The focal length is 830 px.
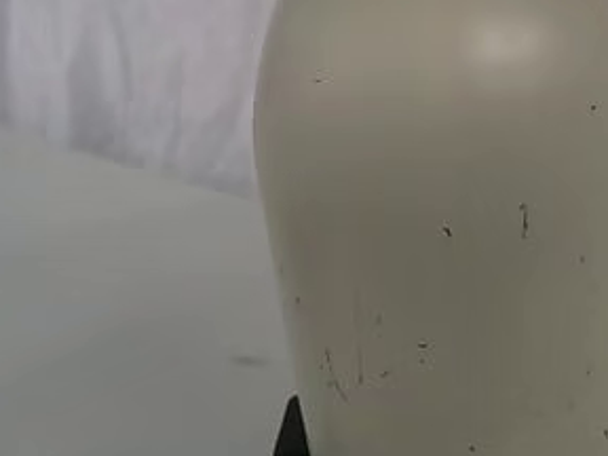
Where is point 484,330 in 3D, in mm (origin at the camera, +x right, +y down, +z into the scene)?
(26, 15, 117)

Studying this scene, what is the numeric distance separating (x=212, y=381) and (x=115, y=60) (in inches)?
14.15

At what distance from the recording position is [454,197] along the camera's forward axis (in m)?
0.107

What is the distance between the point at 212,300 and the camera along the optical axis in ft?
1.654

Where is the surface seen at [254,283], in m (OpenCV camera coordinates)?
(-0.028, 0.033, 0.523)

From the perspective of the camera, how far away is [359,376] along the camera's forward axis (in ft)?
0.431

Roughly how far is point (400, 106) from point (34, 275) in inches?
17.88

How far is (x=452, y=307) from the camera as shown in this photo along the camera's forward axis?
4.57 inches

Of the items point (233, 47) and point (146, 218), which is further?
point (233, 47)

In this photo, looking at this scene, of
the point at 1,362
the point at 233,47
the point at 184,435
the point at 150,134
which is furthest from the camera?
the point at 150,134

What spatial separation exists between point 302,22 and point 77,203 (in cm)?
52.4

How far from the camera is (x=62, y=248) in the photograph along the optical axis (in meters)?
0.556

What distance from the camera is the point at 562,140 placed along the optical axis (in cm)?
10.2

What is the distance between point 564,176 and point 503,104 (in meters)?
0.013

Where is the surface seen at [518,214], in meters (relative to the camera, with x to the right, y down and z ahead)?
(0.028, -0.002, 0.107)

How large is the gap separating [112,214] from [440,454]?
0.495 m

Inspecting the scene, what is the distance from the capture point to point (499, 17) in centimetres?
9.9

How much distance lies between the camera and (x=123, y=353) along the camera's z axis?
0.457 m

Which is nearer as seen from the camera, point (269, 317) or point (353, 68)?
point (353, 68)

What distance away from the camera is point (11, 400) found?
420mm

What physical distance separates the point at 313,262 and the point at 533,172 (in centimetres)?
3.7

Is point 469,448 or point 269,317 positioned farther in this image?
point 269,317

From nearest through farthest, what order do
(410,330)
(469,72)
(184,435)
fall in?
(469,72) → (410,330) → (184,435)
